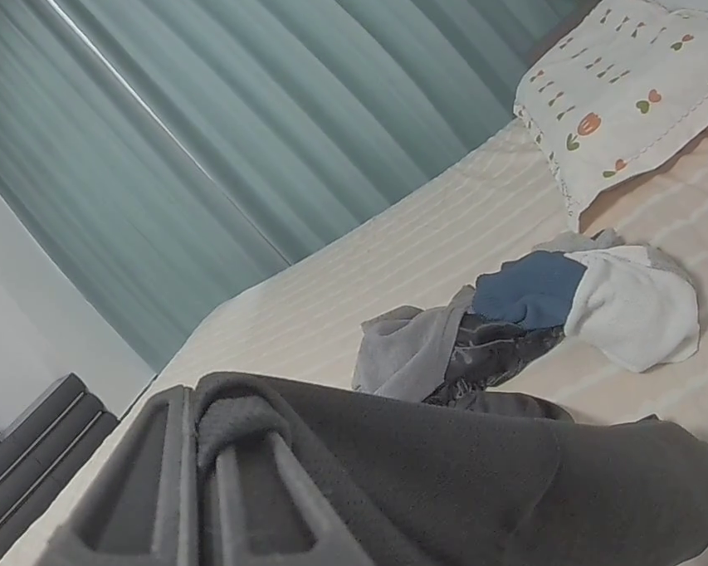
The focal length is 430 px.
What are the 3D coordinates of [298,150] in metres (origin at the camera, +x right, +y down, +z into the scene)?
(-0.220, -0.557, 1.791)

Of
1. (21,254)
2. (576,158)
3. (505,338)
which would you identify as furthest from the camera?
(21,254)

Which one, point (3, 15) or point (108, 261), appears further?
point (108, 261)

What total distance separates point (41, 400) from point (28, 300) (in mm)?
705

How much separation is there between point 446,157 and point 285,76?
2.349 feet

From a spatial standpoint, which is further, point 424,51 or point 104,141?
point 104,141

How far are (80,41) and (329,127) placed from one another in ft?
4.43

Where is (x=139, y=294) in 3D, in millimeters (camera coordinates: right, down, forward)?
(-1361, 122, 2589)

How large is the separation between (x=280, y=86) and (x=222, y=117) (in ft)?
1.04

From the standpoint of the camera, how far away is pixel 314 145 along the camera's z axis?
176.3cm

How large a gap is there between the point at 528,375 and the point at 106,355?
297.5 centimetres

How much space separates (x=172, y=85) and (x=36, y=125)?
110.3cm

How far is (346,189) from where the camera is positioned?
1.86 metres

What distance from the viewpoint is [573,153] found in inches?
29.43

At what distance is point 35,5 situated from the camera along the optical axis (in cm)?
147.8

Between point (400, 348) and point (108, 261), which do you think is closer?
point (400, 348)

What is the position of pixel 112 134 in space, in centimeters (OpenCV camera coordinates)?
(-123.1, -74.5, 189.6)

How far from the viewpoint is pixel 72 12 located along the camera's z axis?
4.899 feet

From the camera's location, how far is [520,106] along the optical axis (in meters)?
1.18

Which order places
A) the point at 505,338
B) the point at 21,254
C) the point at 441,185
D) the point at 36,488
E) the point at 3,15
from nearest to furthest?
the point at 505,338 < the point at 441,185 < the point at 3,15 < the point at 36,488 < the point at 21,254

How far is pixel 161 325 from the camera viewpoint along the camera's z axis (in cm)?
271.3

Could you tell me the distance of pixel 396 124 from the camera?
1.66 m

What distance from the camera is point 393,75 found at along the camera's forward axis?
1.54 meters
